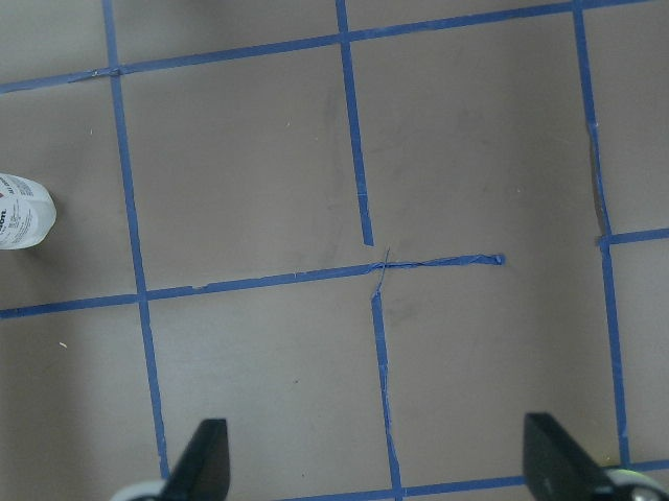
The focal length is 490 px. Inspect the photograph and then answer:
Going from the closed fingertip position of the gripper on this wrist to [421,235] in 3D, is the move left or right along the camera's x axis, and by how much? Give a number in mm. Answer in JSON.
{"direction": "right", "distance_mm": 77}

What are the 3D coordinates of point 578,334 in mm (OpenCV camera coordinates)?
(250, 85, 499)

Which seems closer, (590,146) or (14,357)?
(590,146)

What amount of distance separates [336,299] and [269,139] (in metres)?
0.18

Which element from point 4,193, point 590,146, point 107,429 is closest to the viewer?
point 4,193

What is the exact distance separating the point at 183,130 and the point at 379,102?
206 millimetres

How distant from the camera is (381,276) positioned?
0.51m

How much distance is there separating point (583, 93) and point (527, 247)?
166mm

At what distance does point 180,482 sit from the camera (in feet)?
0.36

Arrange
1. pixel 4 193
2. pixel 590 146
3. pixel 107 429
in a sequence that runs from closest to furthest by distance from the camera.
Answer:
pixel 4 193 → pixel 590 146 → pixel 107 429

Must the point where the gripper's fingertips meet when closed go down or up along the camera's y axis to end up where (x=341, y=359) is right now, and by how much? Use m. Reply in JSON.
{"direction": "down", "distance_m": 0.055}

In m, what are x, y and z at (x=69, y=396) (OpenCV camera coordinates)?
(-0.288, 0.156, 0.523)

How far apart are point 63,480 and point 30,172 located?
33.6 centimetres

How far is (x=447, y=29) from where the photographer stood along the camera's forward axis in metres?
0.49

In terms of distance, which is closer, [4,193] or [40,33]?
[4,193]

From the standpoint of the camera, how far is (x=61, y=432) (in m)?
0.53

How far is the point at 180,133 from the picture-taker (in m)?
0.51

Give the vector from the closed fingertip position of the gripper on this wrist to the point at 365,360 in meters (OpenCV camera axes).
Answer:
(0.019, 0.056, 0.349)

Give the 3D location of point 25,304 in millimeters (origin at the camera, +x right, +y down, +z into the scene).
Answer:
(-334, 56, 521)

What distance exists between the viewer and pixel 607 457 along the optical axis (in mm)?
503

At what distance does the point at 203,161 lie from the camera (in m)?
0.51

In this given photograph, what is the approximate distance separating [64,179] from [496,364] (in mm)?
494

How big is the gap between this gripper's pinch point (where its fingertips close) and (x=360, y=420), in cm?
37.2

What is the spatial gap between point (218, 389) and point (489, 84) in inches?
16.72

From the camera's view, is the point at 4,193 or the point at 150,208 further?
the point at 150,208

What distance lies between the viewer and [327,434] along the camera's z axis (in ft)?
1.69

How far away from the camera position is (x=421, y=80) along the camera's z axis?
495 millimetres
